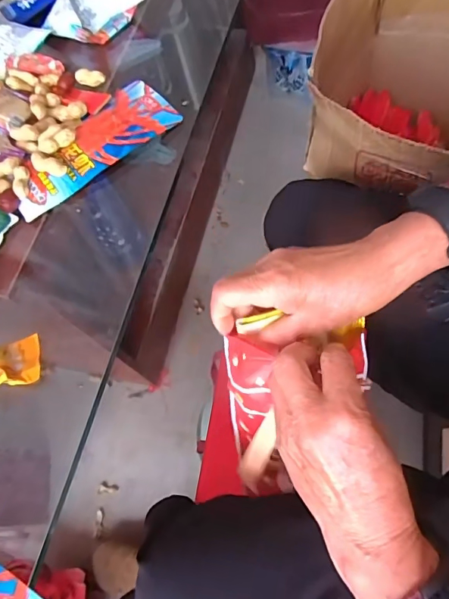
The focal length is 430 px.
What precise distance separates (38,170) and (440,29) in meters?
0.695

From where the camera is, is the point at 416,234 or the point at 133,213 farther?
the point at 133,213

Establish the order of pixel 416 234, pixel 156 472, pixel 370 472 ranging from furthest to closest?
pixel 156 472
pixel 416 234
pixel 370 472

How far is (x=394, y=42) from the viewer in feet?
2.517

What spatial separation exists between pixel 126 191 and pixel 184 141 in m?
0.191

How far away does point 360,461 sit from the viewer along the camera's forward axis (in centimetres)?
25.0

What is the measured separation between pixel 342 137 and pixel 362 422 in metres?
0.419

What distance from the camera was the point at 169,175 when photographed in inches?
35.09

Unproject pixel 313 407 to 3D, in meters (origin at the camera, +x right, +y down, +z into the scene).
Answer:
(0.057, 0.069, 0.263)

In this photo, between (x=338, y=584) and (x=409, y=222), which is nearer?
(x=338, y=584)

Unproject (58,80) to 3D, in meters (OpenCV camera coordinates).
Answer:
(-0.192, -0.255, 0.521)

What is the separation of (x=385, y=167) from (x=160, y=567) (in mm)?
496

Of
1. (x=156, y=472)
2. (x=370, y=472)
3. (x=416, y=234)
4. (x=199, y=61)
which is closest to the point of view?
(x=370, y=472)

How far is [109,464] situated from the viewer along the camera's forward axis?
79.3cm

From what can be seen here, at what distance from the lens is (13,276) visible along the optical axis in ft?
1.463

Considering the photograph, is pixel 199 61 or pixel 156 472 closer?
pixel 156 472

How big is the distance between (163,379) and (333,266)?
61.2 centimetres

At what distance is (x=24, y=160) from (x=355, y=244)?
36.3cm

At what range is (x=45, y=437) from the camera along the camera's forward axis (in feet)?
2.646

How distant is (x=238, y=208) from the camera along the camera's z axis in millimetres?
1011

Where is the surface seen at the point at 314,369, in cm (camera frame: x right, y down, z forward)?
(6.7, 5.3, 30.5)

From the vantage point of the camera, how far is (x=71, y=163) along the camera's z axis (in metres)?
0.456

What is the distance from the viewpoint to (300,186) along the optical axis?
1.638ft
